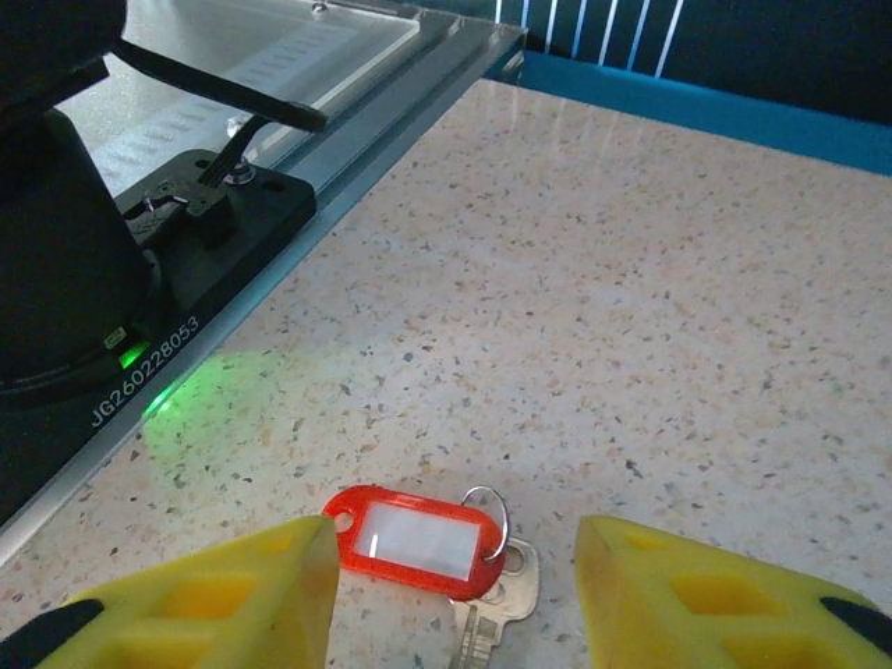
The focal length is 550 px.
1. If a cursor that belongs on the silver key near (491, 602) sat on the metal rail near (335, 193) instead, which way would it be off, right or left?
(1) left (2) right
(1)
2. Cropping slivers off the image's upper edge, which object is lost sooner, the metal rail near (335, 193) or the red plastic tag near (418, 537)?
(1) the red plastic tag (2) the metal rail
(2)
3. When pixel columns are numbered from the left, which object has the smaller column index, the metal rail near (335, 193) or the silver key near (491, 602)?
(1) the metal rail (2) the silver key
(1)
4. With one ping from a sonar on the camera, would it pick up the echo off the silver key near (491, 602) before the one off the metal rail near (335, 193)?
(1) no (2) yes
(2)
